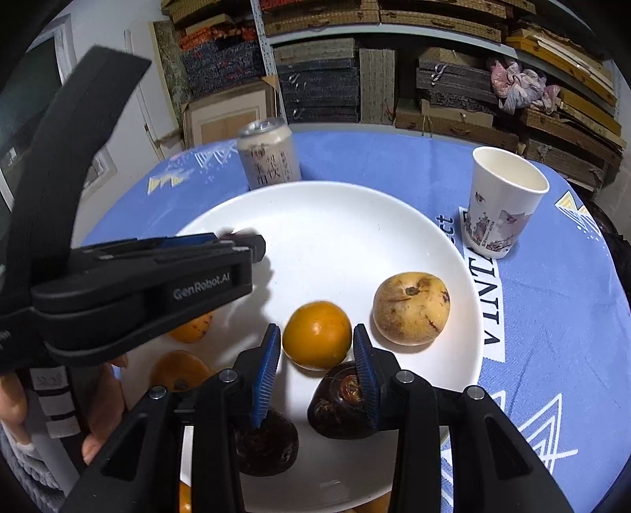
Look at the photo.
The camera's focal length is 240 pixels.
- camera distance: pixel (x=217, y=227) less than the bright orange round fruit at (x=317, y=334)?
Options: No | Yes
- No
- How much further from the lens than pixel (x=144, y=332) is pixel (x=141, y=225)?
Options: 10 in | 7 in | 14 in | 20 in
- 10 in
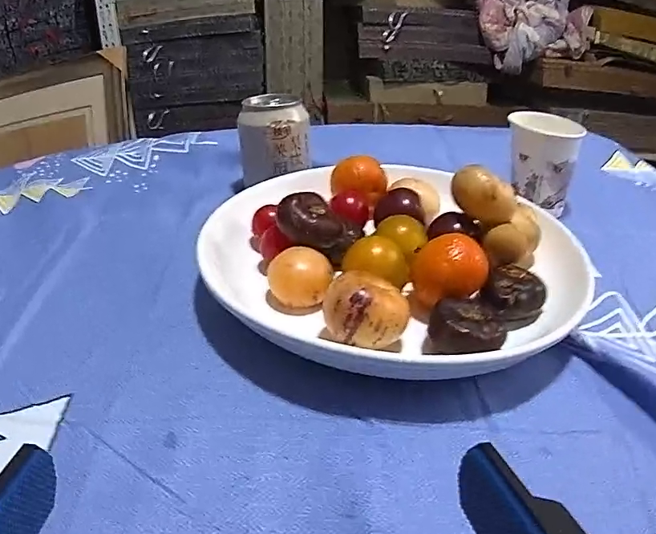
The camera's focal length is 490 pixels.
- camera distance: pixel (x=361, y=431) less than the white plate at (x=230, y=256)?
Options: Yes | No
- Yes
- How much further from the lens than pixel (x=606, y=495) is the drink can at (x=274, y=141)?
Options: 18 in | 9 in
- 9 in
